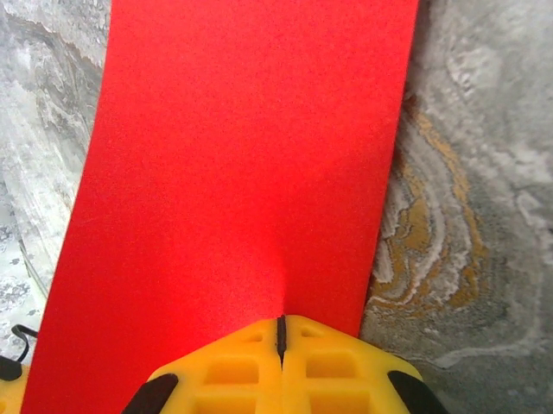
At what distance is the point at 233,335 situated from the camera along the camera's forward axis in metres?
0.08

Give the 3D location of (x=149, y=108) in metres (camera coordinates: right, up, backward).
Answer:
(-0.033, 0.026, -0.087)

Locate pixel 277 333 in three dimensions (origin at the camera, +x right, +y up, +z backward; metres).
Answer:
(0.000, -0.030, -0.080)

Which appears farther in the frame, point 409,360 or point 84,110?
point 84,110

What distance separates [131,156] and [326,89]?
0.06 m

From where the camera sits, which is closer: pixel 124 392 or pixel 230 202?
pixel 230 202

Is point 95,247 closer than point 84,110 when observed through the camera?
Yes

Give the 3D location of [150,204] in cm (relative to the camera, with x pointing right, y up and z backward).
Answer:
(-3.6, 0.1, -9.5)

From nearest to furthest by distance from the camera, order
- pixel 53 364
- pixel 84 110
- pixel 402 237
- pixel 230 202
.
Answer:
pixel 402 237, pixel 230 202, pixel 53 364, pixel 84 110

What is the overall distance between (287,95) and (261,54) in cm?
1.0

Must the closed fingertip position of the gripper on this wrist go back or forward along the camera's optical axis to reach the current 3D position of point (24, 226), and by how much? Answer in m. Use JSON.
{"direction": "forward", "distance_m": 0.367}

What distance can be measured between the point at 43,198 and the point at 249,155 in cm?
31.3

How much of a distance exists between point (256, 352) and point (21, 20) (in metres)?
0.24

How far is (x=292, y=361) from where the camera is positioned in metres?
0.07

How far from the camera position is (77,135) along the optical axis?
18.5 centimetres

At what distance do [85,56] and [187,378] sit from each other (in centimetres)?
14.7

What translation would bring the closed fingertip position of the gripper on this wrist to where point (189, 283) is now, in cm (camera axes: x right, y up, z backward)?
(-2.6, 1.4, -0.3)

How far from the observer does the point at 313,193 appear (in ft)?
0.23

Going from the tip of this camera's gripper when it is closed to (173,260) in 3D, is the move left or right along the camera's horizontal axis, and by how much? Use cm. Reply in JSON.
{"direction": "left", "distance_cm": 3.1}

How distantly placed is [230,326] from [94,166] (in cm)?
5.9

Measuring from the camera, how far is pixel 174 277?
0.10m

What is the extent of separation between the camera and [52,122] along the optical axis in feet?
0.70

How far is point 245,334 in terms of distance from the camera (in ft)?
0.26

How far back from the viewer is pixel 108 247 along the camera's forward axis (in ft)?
0.33

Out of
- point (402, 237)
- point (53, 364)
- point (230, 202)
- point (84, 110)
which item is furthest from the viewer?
point (84, 110)

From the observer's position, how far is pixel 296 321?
3.37 inches

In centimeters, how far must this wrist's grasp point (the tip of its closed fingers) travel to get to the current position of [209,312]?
2.1
